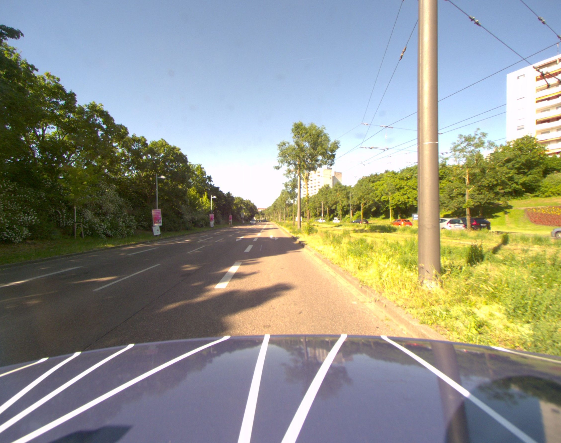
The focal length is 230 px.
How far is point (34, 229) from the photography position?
1290 centimetres

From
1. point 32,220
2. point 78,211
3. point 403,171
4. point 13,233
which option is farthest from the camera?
point 403,171

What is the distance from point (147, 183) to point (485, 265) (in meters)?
33.3

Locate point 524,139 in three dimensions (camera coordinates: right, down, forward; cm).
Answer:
(3604, -1225, 3604)

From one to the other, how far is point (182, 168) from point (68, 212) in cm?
1225

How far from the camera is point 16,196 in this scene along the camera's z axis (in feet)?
44.1

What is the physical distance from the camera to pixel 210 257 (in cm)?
1050

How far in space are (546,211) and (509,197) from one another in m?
6.77

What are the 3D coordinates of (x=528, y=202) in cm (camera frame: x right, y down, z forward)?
(3590, -278, 3542)

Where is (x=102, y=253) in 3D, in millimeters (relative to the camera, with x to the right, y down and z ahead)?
(-10798, 1905, 13005)

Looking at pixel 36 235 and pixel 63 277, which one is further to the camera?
pixel 36 235

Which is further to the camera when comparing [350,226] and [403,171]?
[403,171]

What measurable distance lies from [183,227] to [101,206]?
1312 centimetres

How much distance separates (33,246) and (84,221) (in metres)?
4.21

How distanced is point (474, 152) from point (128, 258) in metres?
24.9

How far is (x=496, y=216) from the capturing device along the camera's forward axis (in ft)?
112

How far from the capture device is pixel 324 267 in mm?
7528

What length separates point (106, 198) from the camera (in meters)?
19.8

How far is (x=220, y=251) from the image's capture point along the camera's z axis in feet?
39.9

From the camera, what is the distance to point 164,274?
7150mm

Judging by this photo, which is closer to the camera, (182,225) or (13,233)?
(13,233)

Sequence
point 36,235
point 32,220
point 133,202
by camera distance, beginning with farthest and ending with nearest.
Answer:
point 133,202 → point 36,235 → point 32,220

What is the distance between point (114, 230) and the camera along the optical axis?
18709 millimetres
